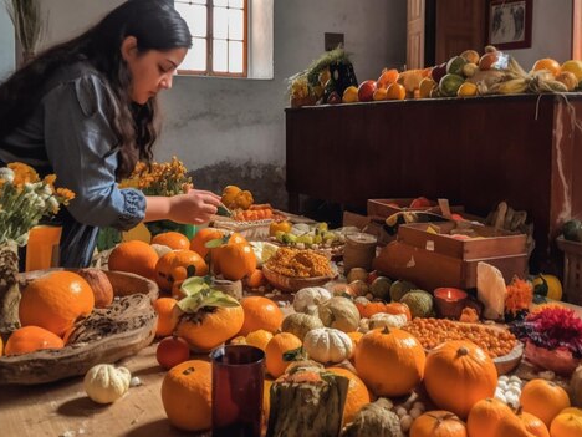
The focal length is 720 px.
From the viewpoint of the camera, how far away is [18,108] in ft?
6.87

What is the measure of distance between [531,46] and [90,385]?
7.04 m

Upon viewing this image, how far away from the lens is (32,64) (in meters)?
2.12

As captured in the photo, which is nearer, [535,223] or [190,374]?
[190,374]

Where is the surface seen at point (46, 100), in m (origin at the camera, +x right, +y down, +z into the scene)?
(-0.66, -0.32, 1.98)

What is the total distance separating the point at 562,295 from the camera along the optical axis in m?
2.65

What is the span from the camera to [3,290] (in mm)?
1485

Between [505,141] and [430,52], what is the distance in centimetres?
501

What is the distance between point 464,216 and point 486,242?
1.03m

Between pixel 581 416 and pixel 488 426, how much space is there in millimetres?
187

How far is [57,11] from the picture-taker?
6.48 metres

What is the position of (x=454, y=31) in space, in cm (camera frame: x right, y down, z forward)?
(177, -201, 773)

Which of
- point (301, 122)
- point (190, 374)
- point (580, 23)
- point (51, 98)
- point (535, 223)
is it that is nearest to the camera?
point (190, 374)

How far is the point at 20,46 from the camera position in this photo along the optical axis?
6367 mm

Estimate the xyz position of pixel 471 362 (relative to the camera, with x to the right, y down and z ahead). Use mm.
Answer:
(318, 254, 1259)

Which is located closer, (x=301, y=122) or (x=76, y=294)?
(x=76, y=294)

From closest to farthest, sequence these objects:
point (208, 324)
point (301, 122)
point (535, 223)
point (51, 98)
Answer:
point (208, 324) → point (51, 98) → point (535, 223) → point (301, 122)

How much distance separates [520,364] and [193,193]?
1.01m

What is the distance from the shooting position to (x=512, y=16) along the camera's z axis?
7595 millimetres

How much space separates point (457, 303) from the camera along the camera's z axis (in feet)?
6.11

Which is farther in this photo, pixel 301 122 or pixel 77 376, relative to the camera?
pixel 301 122

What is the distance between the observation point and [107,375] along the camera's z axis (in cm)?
132

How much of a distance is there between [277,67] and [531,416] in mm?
6687
